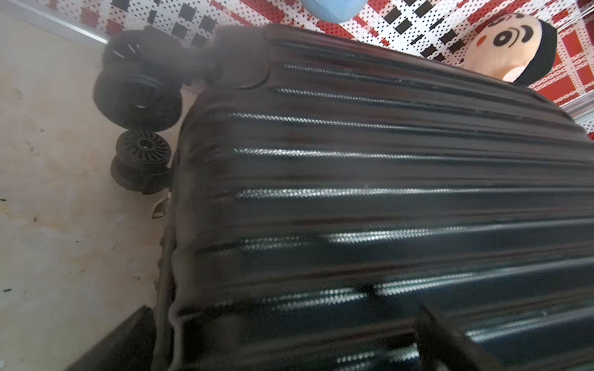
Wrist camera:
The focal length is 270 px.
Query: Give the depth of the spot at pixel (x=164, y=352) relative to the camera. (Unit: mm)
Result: Roughly 93 mm.
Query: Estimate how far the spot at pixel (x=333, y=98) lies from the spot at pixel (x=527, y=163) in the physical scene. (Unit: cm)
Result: Roughly 14.1 cm.
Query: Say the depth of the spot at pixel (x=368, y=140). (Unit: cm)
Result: Roughly 14.6 cm.
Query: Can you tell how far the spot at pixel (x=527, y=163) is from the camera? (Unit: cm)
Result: Roughly 18.8 cm.
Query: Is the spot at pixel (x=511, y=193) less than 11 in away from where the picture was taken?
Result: Yes.
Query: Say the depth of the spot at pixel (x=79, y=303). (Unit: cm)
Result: Roughly 22.8 cm.
